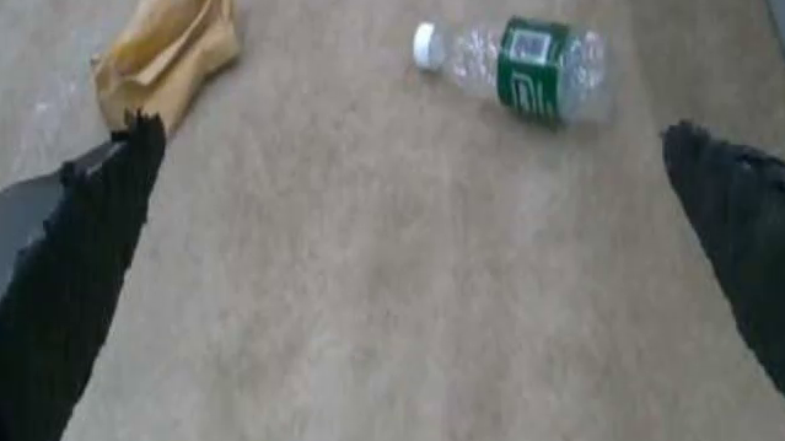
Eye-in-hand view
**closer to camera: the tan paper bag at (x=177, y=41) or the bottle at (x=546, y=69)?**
It looks like the bottle is nearer.

